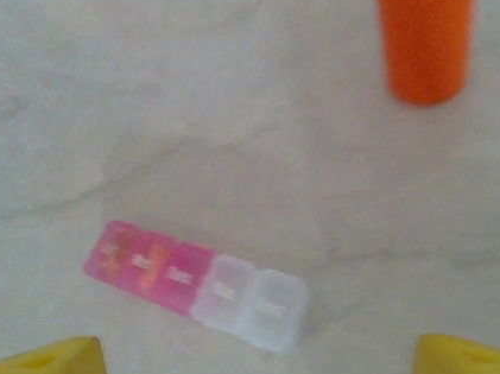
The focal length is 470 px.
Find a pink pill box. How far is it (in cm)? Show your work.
Pixel: (194, 284)
Endpoints: (186, 315), (207, 248)
Apparent size = √((207 − 186)² + (315 − 248)²) = 70 px
Actual size ≈ 4.0 cm
Depth = focal length × actual size ÷ apparent size = 470 × 4.0 ÷ 70 = 26.9 cm
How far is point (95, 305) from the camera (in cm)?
31.0
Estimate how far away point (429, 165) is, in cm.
28.0
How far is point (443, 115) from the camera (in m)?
0.293
